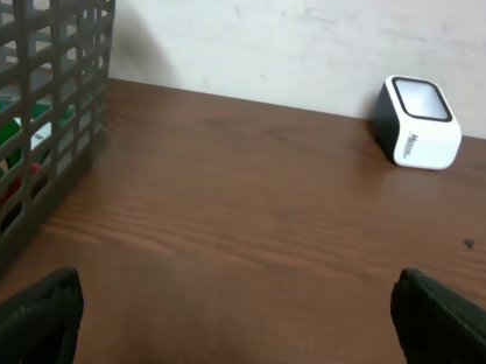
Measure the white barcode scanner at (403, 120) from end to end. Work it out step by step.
Physical size ≈ 11.7 cm
Edge pixels: (373, 116), (459, 129)
Size in pixels = sqrt((459 - 373)^2 + (129 - 116)^2) = 87 px
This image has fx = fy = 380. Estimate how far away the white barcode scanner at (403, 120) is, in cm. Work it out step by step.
Distance = focal length * physical size / size in pixels = 380 * 11.7 / 87 = 51.1 cm
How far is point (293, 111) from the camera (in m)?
0.600
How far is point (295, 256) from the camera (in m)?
0.336
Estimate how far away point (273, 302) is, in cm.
29.2
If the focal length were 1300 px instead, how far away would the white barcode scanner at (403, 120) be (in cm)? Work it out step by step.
Distance = focal length * physical size / size in pixels = 1300 * 11.7 / 87 = 174.8 cm
